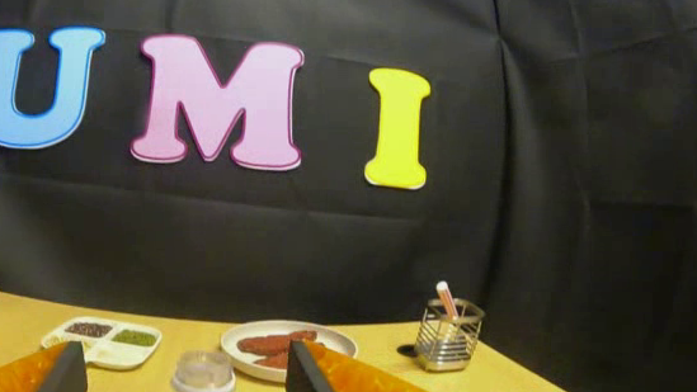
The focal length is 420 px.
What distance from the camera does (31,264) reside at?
2.118ft

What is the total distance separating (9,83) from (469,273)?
1.152 meters

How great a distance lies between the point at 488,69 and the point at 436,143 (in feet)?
0.962

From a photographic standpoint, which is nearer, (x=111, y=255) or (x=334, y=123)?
(x=111, y=255)

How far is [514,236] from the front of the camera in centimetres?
93.8

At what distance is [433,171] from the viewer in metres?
0.924

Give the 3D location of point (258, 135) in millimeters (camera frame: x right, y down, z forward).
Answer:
(-174, -138, 798)

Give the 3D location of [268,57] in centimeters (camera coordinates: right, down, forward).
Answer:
(-15.1, -32.8, 81.0)

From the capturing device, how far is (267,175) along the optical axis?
0.803m

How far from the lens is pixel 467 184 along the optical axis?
954mm

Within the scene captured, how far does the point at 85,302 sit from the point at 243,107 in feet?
1.837

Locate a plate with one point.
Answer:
(240, 358)

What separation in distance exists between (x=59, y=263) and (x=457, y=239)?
0.864 metres

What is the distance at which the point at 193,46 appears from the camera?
75.7cm

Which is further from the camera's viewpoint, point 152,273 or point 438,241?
point 438,241

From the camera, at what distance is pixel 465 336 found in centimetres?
52.4

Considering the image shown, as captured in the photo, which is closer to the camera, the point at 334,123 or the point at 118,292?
the point at 118,292

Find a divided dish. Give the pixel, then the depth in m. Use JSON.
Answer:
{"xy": [103, 341], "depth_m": 0.422}

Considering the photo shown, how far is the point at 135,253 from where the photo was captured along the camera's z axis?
0.718 m
